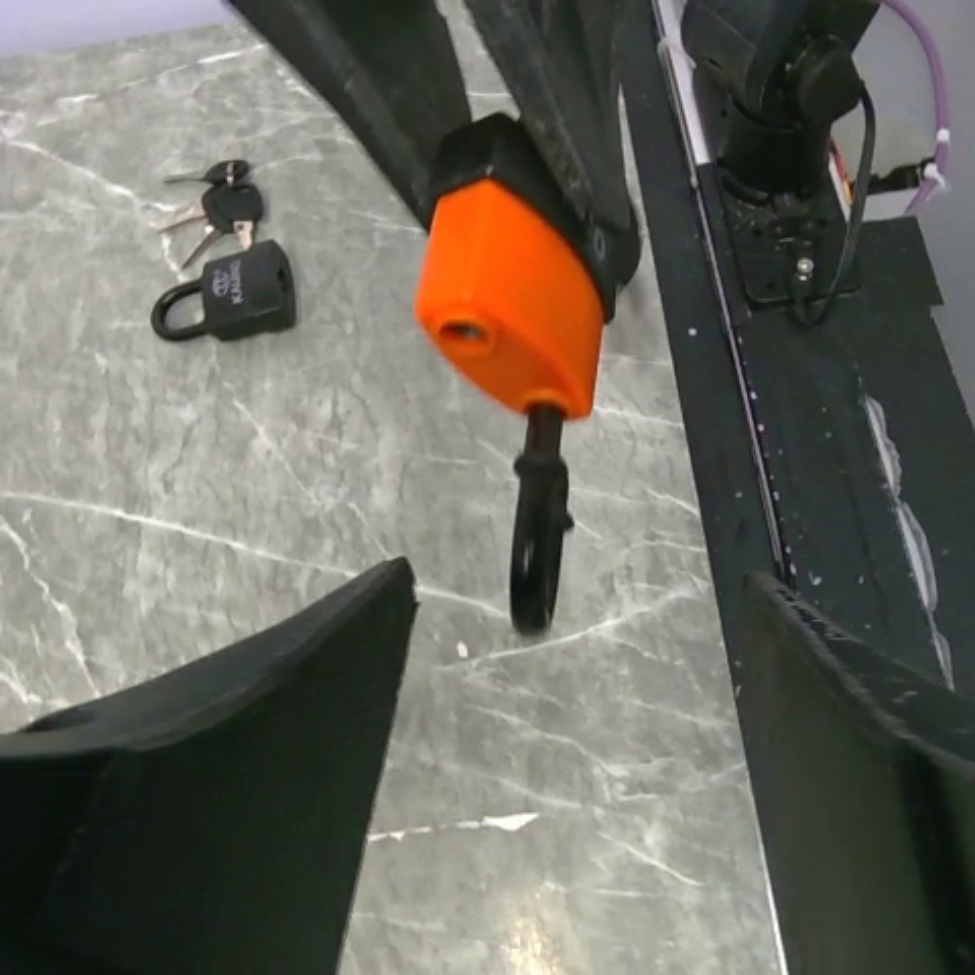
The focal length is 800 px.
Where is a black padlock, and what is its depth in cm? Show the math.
Location: (246, 289)
Endpoints: (152, 312), (291, 281)
Size in pixels = √((291 - 152)² + (312 - 281)²) = 142 px
Physical size ≈ 9.3 cm
Depth = focal length · physical size / size in pixels = 800 · 9.3 / 142 = 52.4 cm
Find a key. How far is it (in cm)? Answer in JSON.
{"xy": [232, 171], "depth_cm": 54.0}
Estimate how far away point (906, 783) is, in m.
0.067
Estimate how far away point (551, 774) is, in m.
0.385
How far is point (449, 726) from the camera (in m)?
0.397
